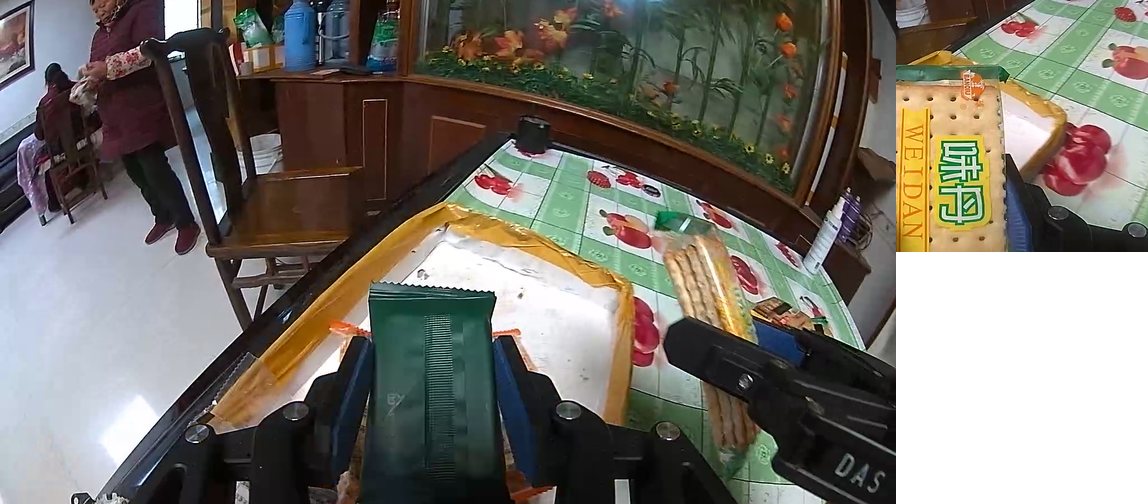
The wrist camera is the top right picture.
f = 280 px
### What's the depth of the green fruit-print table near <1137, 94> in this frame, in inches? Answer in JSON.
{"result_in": 12.5}

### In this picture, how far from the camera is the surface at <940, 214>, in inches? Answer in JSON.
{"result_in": 3.7}

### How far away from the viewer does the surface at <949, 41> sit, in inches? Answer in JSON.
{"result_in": 38.9}

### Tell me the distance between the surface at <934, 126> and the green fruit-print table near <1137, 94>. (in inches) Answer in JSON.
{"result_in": 11.0}

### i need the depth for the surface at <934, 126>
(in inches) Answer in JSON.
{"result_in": 4.1}

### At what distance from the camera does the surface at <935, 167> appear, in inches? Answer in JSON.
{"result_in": 3.9}

